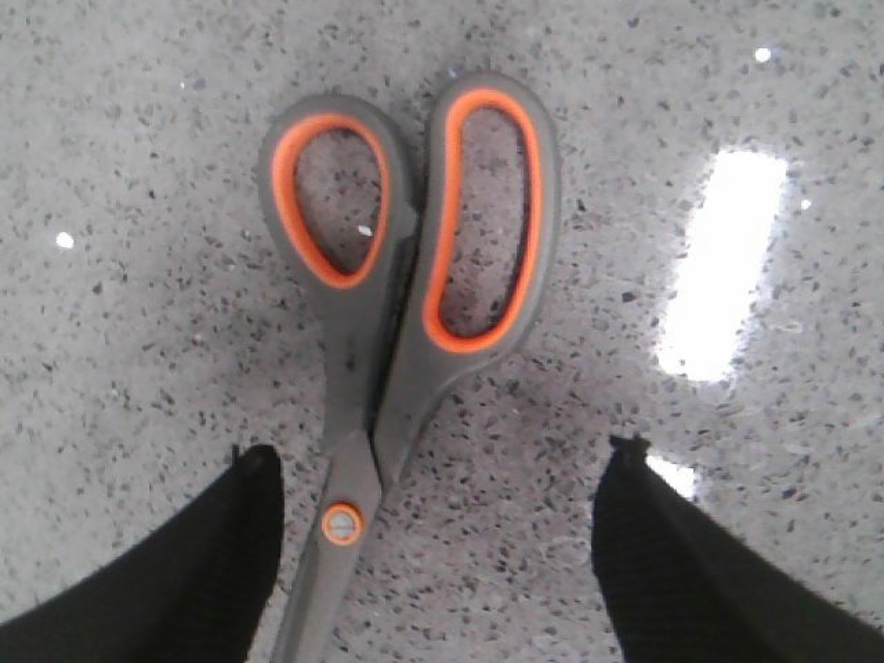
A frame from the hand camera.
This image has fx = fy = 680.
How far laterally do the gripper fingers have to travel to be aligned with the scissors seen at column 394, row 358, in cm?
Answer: left: 1.1 cm
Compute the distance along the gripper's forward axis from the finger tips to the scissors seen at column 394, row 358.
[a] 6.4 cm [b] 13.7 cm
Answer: a
